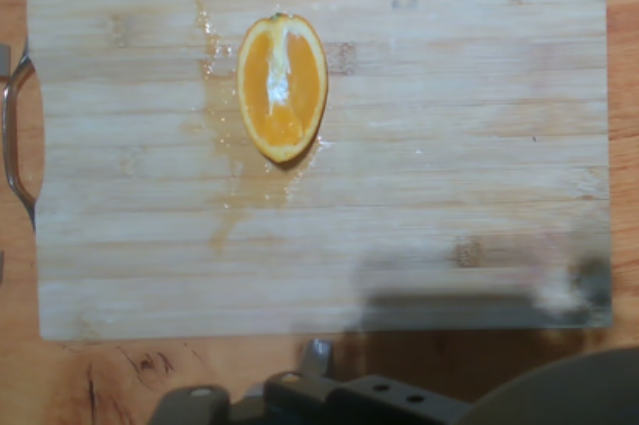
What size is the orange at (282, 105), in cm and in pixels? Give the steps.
Physical size ≈ 7.9 cm
Edges: (282, 13), (282, 163)
Size in pixels = 163 − 13 = 150 px
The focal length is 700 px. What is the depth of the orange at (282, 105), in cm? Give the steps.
Depth = focal length × physical size / size in pixels = 700 × 7.9 / 150 = 36.9 cm
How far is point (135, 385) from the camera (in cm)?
42.9
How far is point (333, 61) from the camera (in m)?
0.408
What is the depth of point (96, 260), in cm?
41.2
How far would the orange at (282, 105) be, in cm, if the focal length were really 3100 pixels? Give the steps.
Depth = focal length × physical size / size in pixels = 3100 × 7.9 / 150 = 163.3 cm
